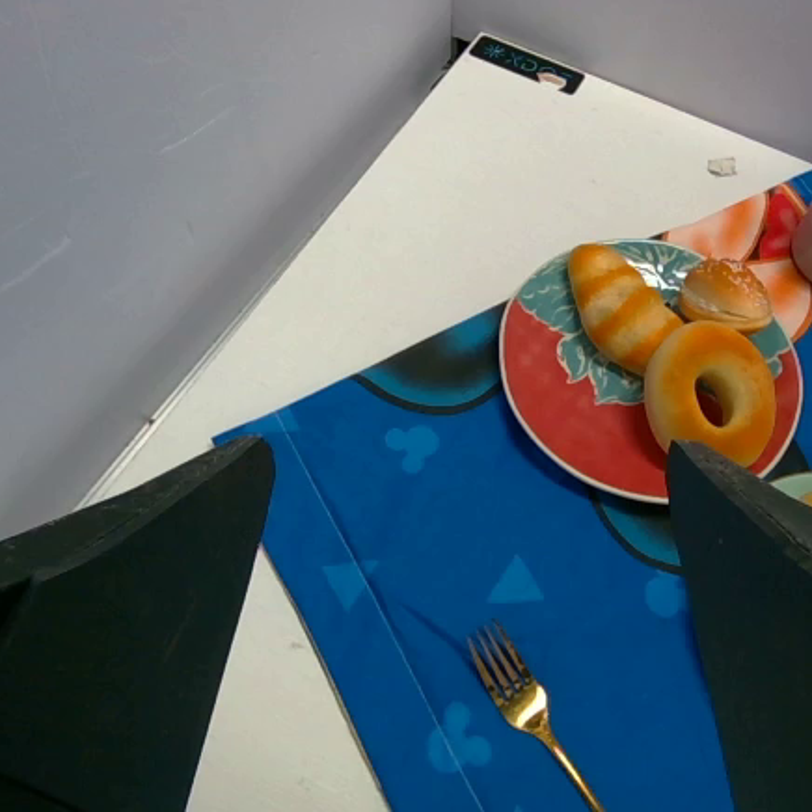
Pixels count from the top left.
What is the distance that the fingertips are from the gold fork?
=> It measures 31.8 cm.
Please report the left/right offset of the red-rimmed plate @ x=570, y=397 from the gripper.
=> That's 5.8 cm to the right.
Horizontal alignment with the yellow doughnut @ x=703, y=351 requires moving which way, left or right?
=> Pretty sure it's right.
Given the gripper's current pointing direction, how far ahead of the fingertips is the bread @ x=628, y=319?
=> Around 26.4 cm forward.
